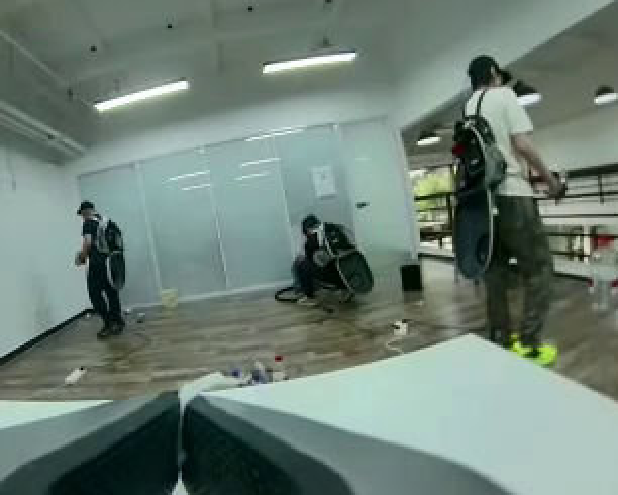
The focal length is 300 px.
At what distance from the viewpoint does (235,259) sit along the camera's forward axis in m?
4.426

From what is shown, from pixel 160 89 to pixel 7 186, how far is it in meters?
2.197

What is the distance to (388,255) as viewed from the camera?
16.349ft

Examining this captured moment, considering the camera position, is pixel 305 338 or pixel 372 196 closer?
pixel 305 338

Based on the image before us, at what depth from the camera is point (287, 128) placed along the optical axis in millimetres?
4534

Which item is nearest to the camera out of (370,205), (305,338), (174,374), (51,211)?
(174,374)

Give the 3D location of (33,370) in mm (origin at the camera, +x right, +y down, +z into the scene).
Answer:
(-2251, 1126, 1769)

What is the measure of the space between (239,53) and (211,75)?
59.3cm

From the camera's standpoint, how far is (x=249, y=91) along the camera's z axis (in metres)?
4.372

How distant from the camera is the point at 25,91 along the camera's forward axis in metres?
2.508

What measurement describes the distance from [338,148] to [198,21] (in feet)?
8.691

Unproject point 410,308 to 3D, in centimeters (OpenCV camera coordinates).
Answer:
(94.6, 54.0, 293.1)

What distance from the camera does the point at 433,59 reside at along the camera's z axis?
12.384 ft

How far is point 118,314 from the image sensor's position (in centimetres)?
290.7

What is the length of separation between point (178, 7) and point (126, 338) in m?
3.815

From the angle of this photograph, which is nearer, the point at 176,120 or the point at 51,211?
the point at 51,211

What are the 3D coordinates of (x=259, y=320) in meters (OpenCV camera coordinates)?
(-0.476, 0.745, 3.085)

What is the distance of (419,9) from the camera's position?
11.725ft

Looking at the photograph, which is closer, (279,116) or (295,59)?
(295,59)

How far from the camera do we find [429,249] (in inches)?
204.00

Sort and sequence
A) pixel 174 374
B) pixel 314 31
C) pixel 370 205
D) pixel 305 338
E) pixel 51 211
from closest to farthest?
pixel 174 374
pixel 305 338
pixel 51 211
pixel 314 31
pixel 370 205

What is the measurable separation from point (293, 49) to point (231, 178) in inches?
86.30

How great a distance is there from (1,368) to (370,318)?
135.54 inches
